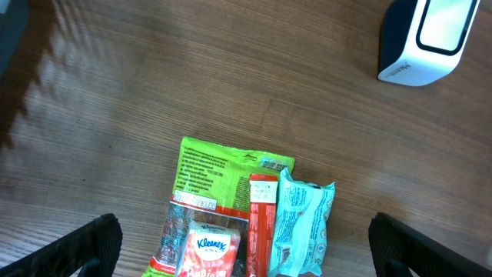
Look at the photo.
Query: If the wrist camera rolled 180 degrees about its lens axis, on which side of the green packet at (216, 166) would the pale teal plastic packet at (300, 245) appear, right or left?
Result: left
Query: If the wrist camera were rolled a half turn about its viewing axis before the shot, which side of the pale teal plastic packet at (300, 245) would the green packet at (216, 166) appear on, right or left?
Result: right
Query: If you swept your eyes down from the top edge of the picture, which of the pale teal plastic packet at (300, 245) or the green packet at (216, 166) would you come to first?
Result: the green packet
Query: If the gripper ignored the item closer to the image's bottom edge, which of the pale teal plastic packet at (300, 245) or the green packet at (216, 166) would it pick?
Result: the green packet
